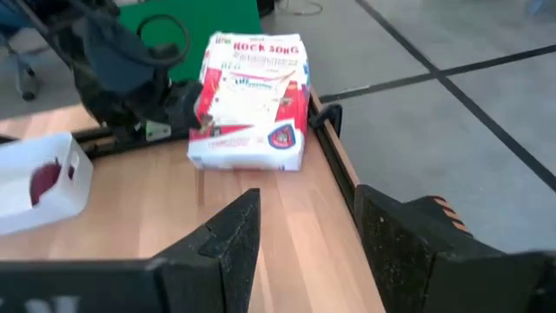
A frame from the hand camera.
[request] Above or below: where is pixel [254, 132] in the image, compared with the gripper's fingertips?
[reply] above
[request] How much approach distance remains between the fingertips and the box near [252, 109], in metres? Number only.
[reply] 0.404
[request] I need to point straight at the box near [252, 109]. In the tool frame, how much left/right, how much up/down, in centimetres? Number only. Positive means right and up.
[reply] [-5.6, -4.3]
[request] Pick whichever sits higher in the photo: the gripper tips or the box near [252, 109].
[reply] the box near [252, 109]
